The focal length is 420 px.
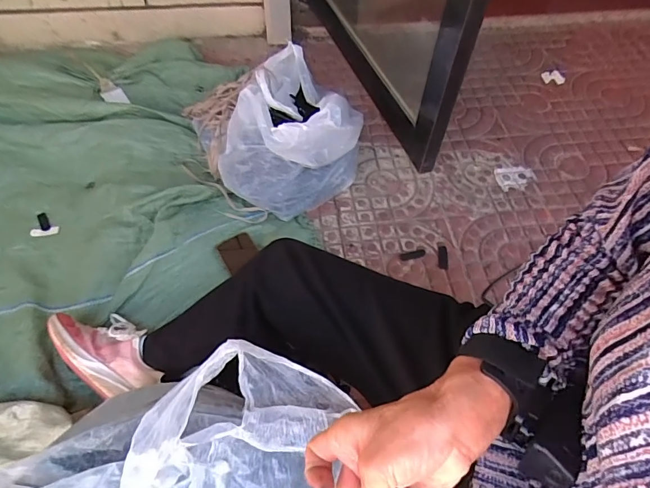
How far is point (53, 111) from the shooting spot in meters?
1.028

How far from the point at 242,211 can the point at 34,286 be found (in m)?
0.448

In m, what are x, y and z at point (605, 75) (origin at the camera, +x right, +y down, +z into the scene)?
(0.975, -0.586, 1.452)

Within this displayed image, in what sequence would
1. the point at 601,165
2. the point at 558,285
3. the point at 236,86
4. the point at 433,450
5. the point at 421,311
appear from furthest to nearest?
the point at 601,165, the point at 236,86, the point at 421,311, the point at 558,285, the point at 433,450

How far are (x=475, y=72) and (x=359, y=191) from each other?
0.668m

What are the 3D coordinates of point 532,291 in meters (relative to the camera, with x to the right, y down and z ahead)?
(0.154, 0.035, 0.309)

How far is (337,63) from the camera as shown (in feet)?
4.535

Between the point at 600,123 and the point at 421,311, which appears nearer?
the point at 421,311

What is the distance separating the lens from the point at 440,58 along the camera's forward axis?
0.985 m

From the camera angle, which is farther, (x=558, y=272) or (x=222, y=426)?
(x=222, y=426)

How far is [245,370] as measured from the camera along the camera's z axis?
41.8 centimetres

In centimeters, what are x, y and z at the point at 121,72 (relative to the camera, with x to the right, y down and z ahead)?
(-53.5, -45.2, 109.9)

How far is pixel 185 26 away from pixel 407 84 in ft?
2.347

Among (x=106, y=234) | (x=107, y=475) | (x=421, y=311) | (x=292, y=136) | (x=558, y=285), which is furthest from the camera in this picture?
(x=106, y=234)

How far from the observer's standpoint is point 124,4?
119.3 centimetres

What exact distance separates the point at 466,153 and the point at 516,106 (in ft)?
1.031

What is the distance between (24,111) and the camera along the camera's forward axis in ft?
3.361

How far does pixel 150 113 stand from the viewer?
1.040m

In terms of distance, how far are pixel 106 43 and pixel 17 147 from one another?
0.447 metres

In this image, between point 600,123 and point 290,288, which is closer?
point 290,288

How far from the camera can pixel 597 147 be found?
1207mm

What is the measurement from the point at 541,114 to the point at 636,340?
1302 mm

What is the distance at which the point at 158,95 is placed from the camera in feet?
3.683
